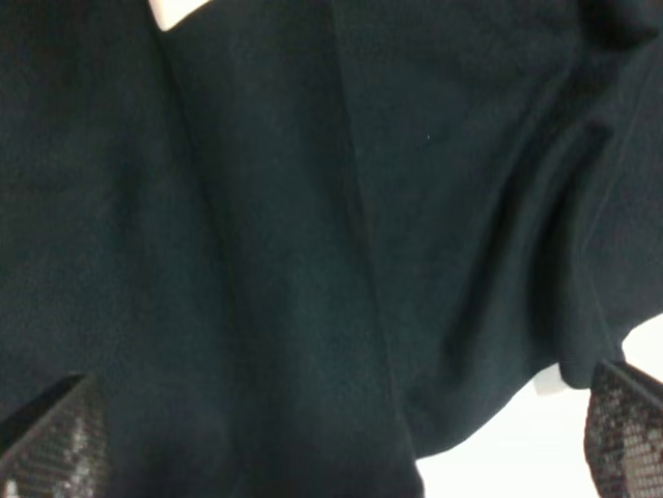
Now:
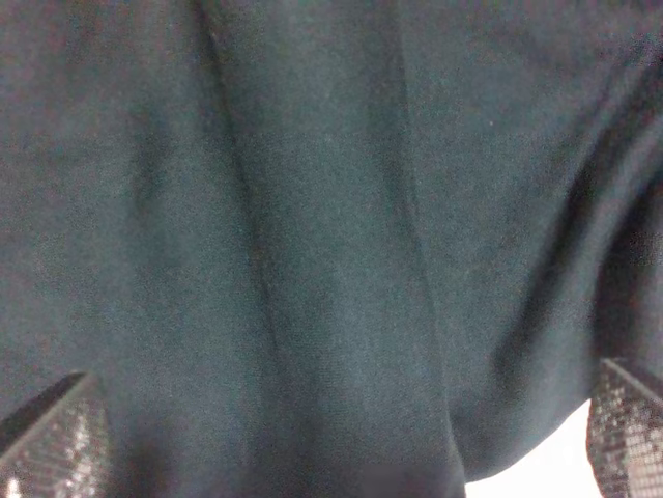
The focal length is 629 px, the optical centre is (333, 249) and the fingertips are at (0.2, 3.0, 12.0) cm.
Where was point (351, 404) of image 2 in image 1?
[312, 390]
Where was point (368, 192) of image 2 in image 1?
[312, 204]
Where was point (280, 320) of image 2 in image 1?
[247, 318]
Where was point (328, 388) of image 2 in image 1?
[292, 377]
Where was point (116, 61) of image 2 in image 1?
[96, 101]
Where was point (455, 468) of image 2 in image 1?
[406, 452]
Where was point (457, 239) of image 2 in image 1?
[405, 240]
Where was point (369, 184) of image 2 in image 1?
[313, 197]
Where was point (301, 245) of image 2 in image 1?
[258, 252]
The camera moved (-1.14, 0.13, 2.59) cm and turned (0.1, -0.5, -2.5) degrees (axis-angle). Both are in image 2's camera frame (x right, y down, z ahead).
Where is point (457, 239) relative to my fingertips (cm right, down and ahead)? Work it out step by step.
Same point in image 1: (405, 240)
Lens distortion: small
With the camera's turn undone = (405, 240) rotated by (-0.1, 0.5, 2.5) degrees = (411, 244)
Disparity in x = 411 - 457 = -46 px
Pixels from centre = 411 - 333 = 78 px
Depth = (focal length * move right - pixels from centre * move ahead) / disparity = (629 * (-1.14) - 78 * 2.59) / (-46) = (-717.06 - 202.02) / (-46) = -919.08 / (-46) = 20.0 cm
Right of the camera = (x - centre x) * depth / focal length = (457 - 333) * 20.0 / 629 = 3.9 cm
Down from the camera = (y - centre y) * depth / focal length = (239 - 249) * 20.0 / 629 = -0.3 cm
Offset = (right, down, depth) - fingertips = (3.9, -0.3, 20.0) - (0.2, 3.0, 12.0) = (3.7, -3.3, 8.0) cm
Would closing now pinch that exact spot? no
